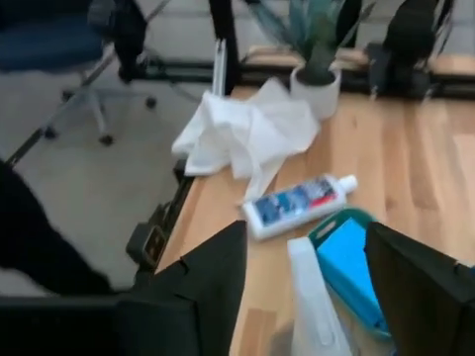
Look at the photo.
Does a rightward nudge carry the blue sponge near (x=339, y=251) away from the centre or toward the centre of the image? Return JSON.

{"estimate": "away from the centre"}

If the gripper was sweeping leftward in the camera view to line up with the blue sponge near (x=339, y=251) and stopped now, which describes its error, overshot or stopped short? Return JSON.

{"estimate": "overshot"}

